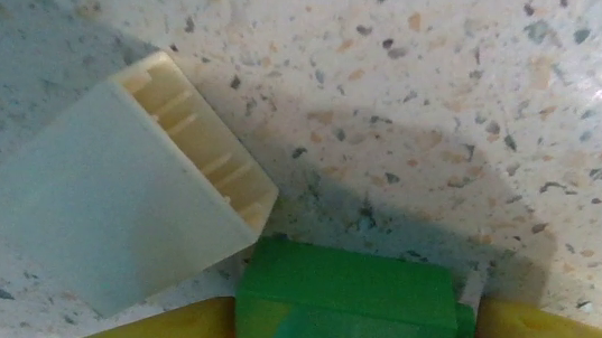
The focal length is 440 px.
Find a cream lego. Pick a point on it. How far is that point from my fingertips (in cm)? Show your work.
Where the fingertips would meet: pixel (357, 322), depth: about 9.3 cm
Cream lego: pixel (117, 197), depth: about 6.7 cm
Ahead = object depth - fingertip depth = 6.7 - 9.3 = -2.6 cm
Right of the fingertips: about -3.7 cm
Down from the fingertips: about -2.9 cm
Straight-line distance = sqrt(ahead^2 + right^2 + down^2) = sqrt((-2.6)^2 + (-3.7)^2 + (-2.9)^2) = 5.4 cm
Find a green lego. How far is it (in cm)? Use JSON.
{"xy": [346, 337], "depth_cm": 7.6}
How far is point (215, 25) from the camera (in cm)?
6.8
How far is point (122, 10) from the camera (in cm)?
6.9
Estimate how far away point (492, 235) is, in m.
0.081
